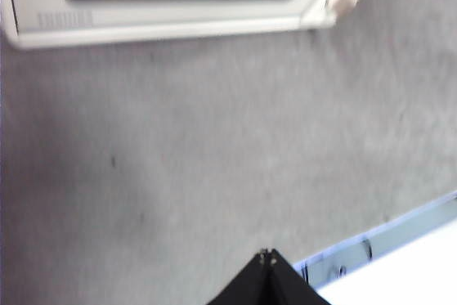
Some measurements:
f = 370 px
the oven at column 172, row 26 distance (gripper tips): 312 millimetres.
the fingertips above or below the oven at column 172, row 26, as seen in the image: Below.
